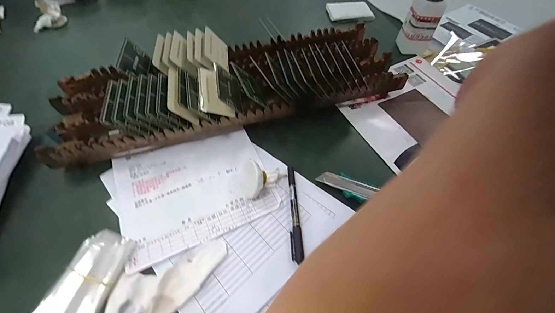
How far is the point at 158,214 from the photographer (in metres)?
0.344

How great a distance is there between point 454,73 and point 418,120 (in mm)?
161

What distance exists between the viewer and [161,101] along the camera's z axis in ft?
1.128

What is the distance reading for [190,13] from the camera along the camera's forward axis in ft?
2.067

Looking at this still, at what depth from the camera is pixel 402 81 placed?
438 millimetres

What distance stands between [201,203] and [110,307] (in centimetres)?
14.9

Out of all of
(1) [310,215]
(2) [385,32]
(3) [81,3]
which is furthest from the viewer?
(3) [81,3]

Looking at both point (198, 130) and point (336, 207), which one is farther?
point (198, 130)

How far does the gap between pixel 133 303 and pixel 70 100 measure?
333 millimetres

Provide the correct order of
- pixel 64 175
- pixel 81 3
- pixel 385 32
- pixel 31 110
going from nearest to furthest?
1. pixel 64 175
2. pixel 31 110
3. pixel 385 32
4. pixel 81 3

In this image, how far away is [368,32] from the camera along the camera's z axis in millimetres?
608

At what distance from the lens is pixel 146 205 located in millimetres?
352

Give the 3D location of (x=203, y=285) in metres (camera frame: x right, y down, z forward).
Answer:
(-0.088, 0.153, 0.299)

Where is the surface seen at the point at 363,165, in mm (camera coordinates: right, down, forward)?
(134, 14, 391)

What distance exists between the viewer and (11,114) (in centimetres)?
40.4

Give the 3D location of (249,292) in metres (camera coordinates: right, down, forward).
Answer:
(-0.033, 0.160, 0.294)

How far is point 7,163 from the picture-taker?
35.7 cm

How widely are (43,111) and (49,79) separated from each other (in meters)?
0.097

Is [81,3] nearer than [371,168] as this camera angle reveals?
No

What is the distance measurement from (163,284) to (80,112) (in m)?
0.332

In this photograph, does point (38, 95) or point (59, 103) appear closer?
point (59, 103)

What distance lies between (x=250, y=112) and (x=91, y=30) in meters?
0.516

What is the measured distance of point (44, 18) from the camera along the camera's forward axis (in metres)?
0.577
